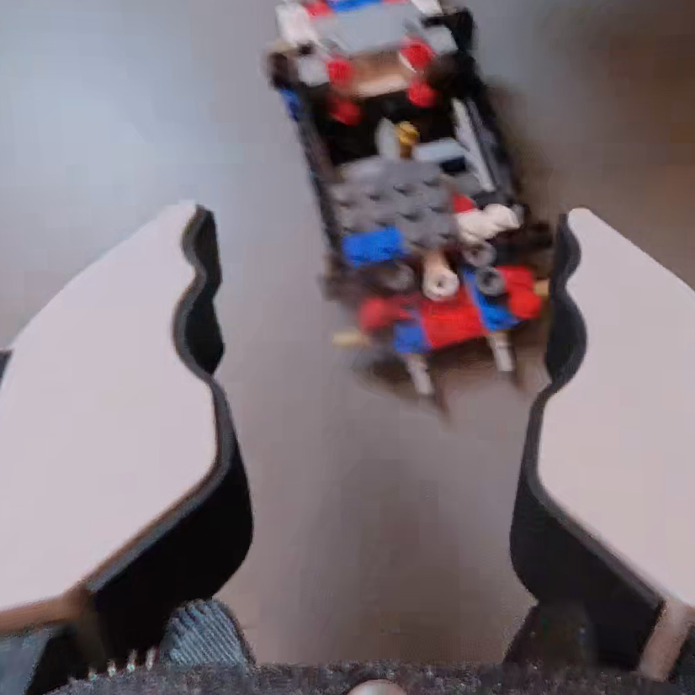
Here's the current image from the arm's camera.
(1) Report the depth value at the spot at (38, 93). In cm, please. Digits only.
Solution: 22.1
(2) What's the distance from my viewpoint to the spot at (342, 222)? In cm, please. Digits only.
Solution: 18.3
(3) From the spot at (466, 231), how far is the spot at (342, 222)? In cm, please. Digits only.
Solution: 3.4
(4) camera to the spot at (161, 9) distance pls
In cm, please. Digits only.
Solution: 22.5
(5) Estimate the camera's range to the spot at (200, 250). In cm, please. Digits only.
Solution: 11.7
(6) In terms of distance from the camera, does the spot at (400, 34) exceed the spot at (140, 612)? True or false?
Solution: True
